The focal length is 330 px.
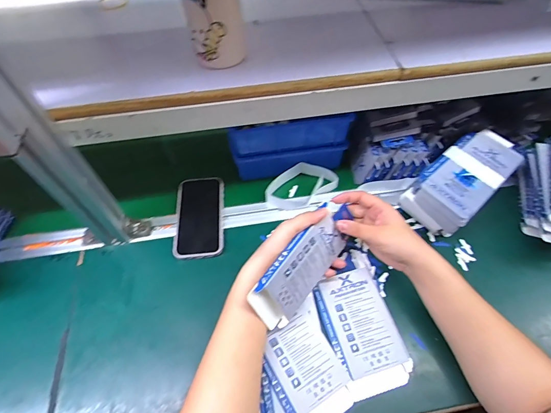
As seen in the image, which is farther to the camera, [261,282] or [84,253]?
[84,253]

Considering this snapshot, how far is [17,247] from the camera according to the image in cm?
53.8

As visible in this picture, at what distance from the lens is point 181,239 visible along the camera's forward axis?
52.2 cm

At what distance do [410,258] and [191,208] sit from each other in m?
0.35

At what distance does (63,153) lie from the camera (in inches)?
15.31

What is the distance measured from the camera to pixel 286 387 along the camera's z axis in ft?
1.34

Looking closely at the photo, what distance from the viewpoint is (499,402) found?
365 mm

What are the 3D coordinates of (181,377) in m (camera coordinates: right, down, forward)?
(-0.121, 0.220, 0.431)

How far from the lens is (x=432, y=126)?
0.53m

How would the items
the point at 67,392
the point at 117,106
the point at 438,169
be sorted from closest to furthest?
the point at 117,106
the point at 67,392
the point at 438,169

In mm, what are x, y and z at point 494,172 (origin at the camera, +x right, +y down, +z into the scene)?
(336, -53, 494)

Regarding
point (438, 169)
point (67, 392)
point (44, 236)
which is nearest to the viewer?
point (67, 392)

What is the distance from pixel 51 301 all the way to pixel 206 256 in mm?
227

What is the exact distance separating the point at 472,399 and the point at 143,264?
1.572ft

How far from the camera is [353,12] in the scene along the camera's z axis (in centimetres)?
49.4

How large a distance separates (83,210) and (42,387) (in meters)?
0.23

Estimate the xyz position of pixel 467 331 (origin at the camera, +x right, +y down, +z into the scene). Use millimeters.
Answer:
(229, 148, 387)

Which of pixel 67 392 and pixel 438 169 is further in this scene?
pixel 438 169

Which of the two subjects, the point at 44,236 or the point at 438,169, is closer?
the point at 438,169

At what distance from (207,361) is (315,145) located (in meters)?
0.36

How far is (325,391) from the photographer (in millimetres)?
405

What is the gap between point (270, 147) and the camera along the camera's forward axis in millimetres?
548

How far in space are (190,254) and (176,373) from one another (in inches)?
6.38
